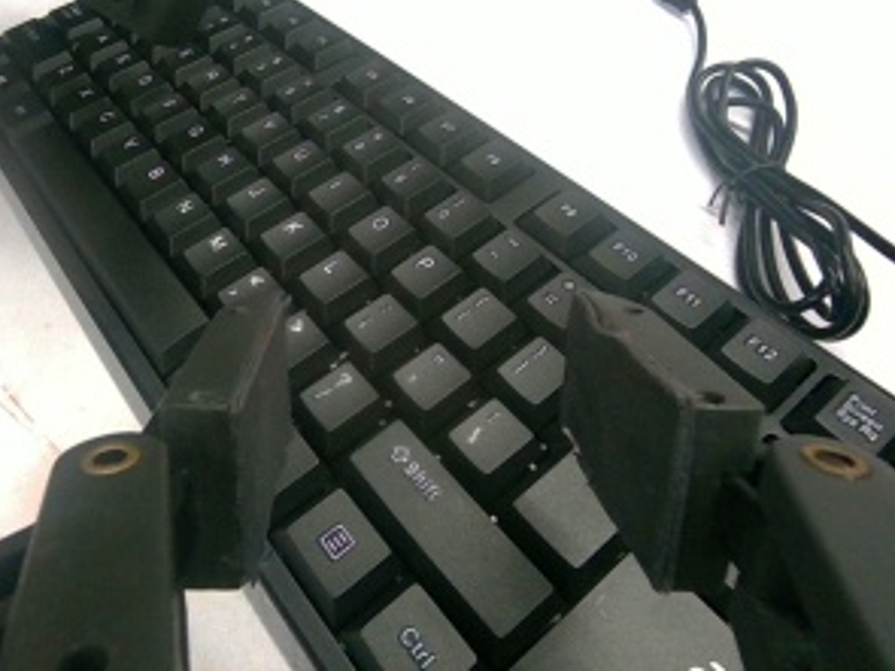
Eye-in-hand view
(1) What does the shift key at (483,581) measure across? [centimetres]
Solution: 1.6cm
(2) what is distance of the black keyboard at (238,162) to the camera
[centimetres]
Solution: 19.7cm
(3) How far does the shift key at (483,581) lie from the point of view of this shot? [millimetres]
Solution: 121mm
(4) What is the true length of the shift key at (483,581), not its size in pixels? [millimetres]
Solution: 46mm
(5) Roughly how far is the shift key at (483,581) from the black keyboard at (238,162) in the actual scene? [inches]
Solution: 5.3in
